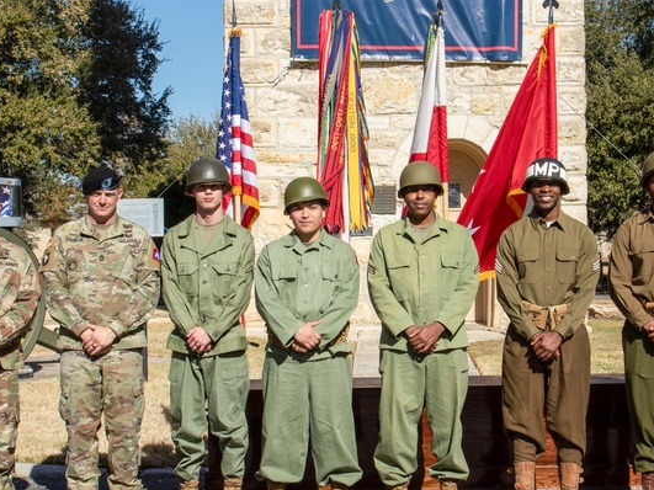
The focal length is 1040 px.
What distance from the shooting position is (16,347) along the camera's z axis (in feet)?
17.8

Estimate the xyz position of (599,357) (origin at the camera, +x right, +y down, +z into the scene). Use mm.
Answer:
(2843, 1179, 10704)

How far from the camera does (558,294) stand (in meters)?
5.37

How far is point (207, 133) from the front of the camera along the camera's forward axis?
45788 mm

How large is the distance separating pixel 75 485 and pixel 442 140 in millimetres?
3560

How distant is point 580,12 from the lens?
1250 centimetres

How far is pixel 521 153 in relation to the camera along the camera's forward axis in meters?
6.80

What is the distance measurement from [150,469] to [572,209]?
730 cm

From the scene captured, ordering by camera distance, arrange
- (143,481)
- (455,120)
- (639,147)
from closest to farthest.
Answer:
1. (143,481)
2. (455,120)
3. (639,147)

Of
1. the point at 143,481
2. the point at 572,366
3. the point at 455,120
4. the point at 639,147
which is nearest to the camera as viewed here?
the point at 572,366

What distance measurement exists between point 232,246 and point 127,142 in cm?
2521

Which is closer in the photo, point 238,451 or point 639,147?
point 238,451

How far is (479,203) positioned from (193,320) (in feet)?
7.89

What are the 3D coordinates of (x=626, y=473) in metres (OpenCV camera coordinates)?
(1.71, 1.30, 5.84)

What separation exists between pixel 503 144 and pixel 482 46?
582 cm

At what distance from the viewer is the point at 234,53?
9.67m

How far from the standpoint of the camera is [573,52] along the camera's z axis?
12.5m

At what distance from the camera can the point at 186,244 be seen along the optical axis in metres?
5.53

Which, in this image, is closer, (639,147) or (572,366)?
(572,366)

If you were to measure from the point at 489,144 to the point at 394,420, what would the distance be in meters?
7.60

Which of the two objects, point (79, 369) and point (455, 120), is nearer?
point (79, 369)

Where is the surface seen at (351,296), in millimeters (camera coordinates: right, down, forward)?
(133, 271, 5528)

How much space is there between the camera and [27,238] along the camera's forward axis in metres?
25.4
